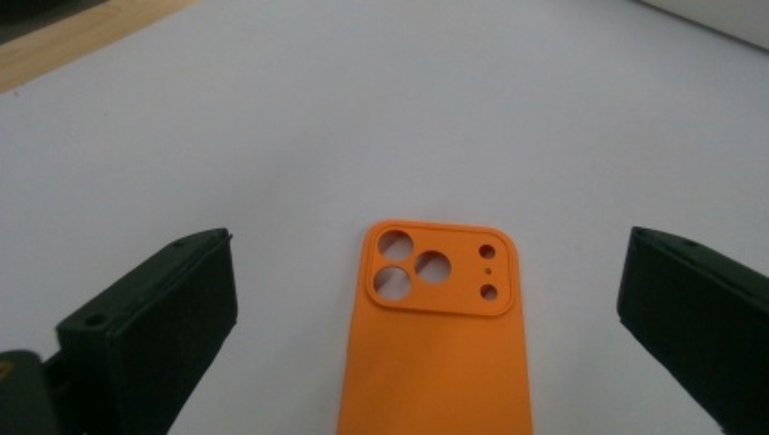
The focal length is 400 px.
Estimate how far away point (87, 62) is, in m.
0.28
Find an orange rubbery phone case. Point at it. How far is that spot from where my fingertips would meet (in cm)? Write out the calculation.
Where the fingertips would meet: at (418, 243), depth ≈ 11.4 cm
Orange rubbery phone case: at (436, 374), depth ≈ 16.1 cm
Forward = object depth - fingertip depth = 16.1 - 11.4 = 4.7 cm
Right of the fingertips ≈ 1.1 cm
Down from the fingertips ≈ 5.7 cm
Total distance = √(forward² + right² + down²) = √(4.7² + 1.1² + 5.7²) = 7.5 cm
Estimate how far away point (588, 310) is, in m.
0.19
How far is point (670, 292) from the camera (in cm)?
7.6
